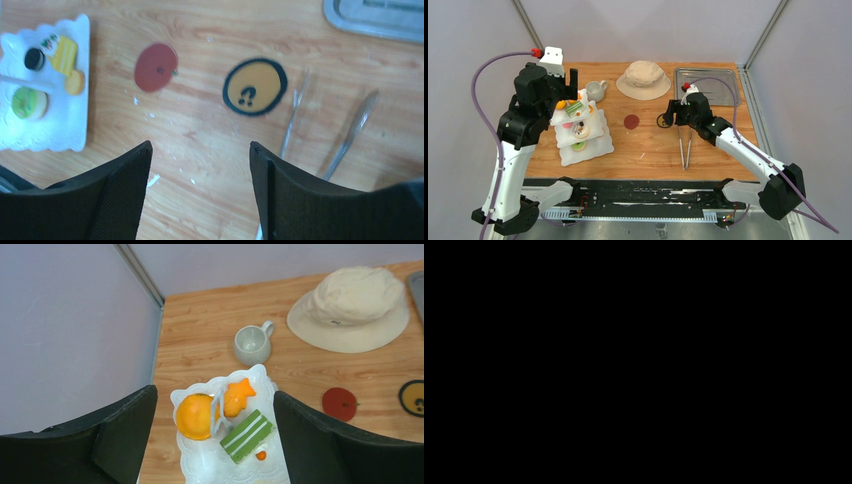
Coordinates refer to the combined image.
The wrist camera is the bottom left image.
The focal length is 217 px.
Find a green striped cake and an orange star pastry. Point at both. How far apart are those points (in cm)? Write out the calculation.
Green striped cake: pixel (247, 435), depth: about 25.6 cm
Orange star pastry: pixel (236, 396), depth: about 29.4 cm
Gap in the image plane: about 4.2 cm
Depth gap = 29.4 - 25.6 = 3.8 cm
Distance = sqrt(gap in the image plane^2 + depth gap^2) = sqrt(4.2^2 + 3.8^2) = 5.7 cm
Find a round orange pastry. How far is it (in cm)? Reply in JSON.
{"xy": [195, 416], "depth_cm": 27.6}
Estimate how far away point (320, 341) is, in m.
0.57
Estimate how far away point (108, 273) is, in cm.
54.0
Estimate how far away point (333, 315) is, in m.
0.51
